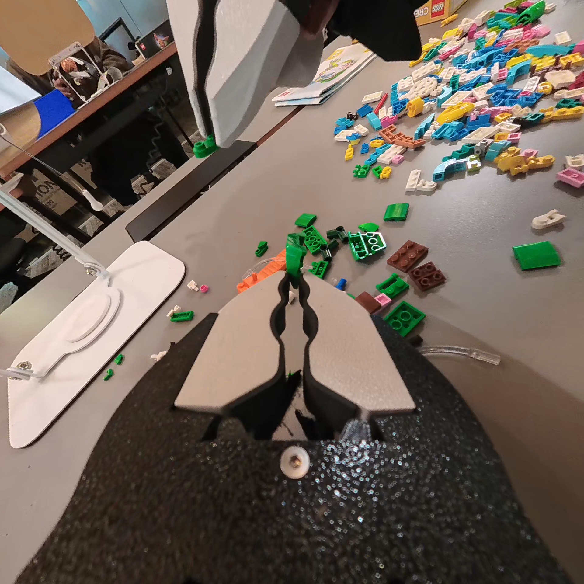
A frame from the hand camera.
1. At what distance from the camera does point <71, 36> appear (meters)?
around 1.015 meters
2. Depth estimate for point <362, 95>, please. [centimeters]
around 35.1 centimeters
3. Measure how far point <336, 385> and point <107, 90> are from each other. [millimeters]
around 1634 millimeters
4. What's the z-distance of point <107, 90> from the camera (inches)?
around 43.5 inches
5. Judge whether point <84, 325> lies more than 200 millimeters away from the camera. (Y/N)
Y
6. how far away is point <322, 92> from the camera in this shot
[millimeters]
around 392 millimeters
